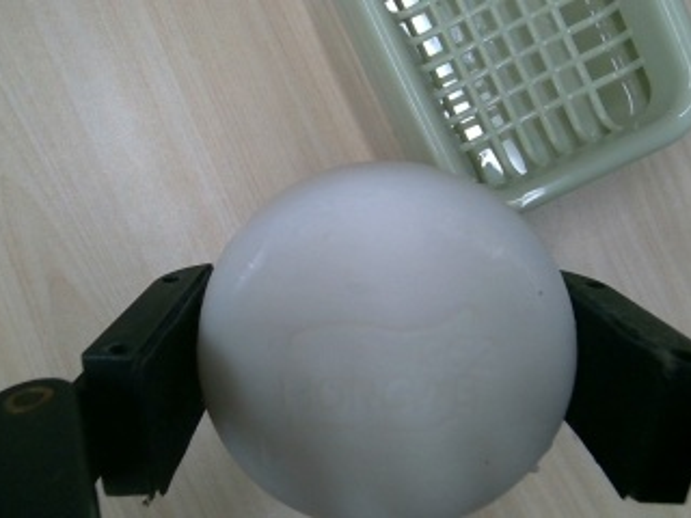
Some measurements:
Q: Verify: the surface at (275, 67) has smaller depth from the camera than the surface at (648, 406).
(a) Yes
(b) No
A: b
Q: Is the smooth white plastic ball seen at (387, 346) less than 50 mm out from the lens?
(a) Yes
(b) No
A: b
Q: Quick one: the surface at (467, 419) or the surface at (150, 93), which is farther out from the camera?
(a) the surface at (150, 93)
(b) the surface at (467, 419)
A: a
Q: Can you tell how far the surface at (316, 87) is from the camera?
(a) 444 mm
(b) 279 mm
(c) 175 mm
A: c
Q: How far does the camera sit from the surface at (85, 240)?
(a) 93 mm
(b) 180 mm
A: b
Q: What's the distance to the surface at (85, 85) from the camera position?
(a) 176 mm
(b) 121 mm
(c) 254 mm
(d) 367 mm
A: a
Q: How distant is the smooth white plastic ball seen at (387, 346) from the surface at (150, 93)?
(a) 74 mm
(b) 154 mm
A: b
